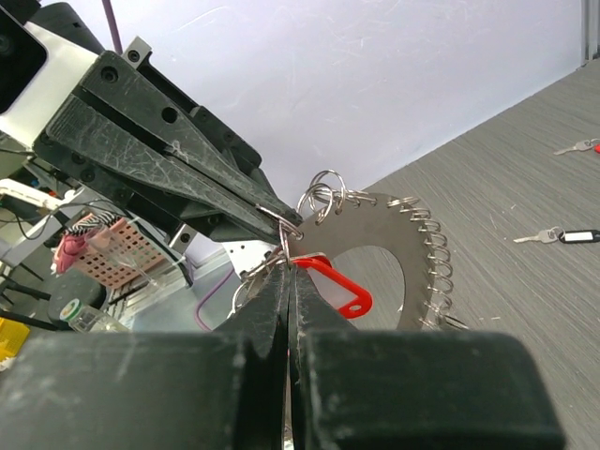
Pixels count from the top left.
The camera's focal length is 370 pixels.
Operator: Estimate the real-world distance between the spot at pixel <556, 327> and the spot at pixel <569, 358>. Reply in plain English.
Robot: 0.039 m
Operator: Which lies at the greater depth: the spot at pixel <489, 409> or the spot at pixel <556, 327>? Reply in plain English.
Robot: The spot at pixel <556, 327>.
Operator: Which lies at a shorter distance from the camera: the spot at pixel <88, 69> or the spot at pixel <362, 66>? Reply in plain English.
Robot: The nearer one is the spot at pixel <88, 69>.
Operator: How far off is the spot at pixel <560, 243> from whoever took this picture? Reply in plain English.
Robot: I'd say 0.507 m.
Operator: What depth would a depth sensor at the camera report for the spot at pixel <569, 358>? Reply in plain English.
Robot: It's 0.410 m away.
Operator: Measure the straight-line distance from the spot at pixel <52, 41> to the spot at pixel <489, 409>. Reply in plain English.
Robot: It comes to 0.225 m.
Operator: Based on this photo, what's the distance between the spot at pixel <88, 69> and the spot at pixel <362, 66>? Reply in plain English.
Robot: 0.644 m
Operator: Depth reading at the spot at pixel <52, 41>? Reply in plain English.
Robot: About 0.177 m.
